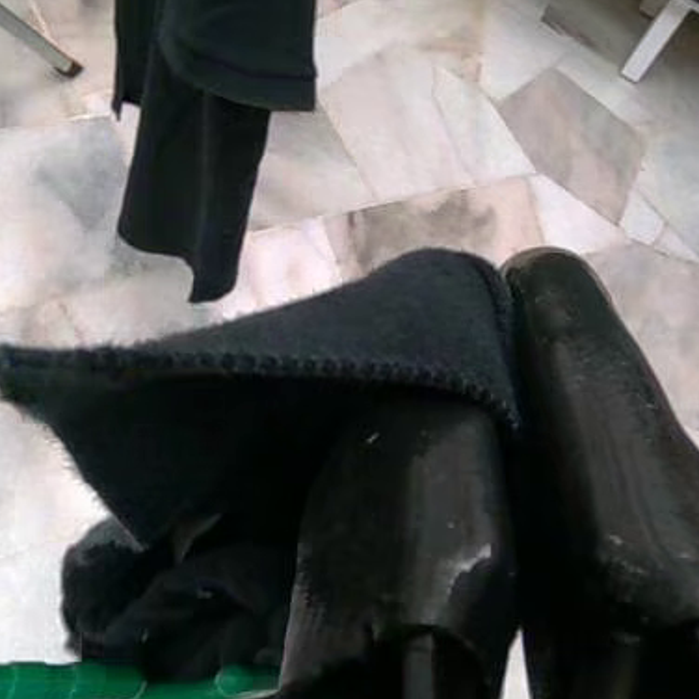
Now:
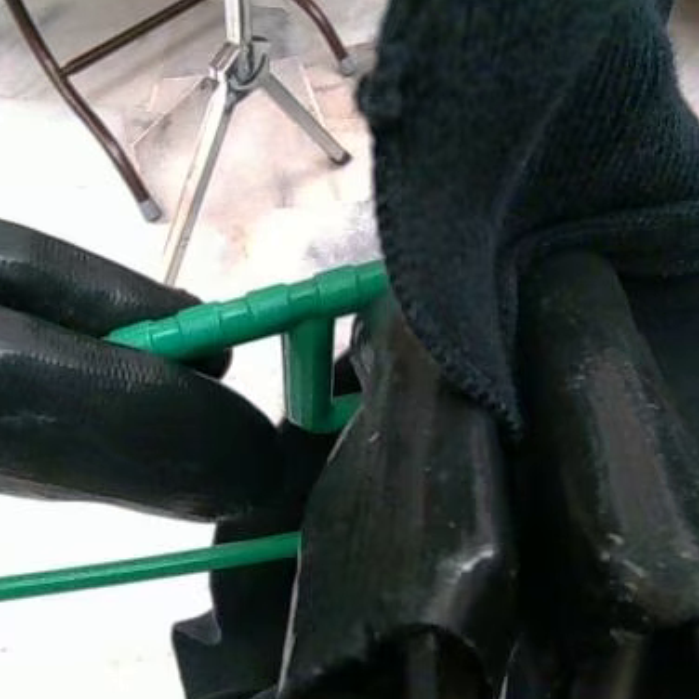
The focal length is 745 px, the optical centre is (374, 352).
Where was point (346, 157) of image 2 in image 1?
[75, 67]
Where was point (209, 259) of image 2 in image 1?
out of view
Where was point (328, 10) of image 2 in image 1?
out of view
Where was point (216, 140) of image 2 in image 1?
out of view
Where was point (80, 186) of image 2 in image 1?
out of view
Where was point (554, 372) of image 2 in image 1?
on the gripper
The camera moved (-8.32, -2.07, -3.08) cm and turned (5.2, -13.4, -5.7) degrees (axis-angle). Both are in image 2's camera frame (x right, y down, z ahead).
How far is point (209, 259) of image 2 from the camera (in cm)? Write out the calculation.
Same point in image 1: out of view, so can't triangulate
Estimated depth ≈ 103.0 cm
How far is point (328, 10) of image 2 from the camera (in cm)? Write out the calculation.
Same point in image 1: out of view, so can't triangulate
Estimated depth ≈ 136.1 cm
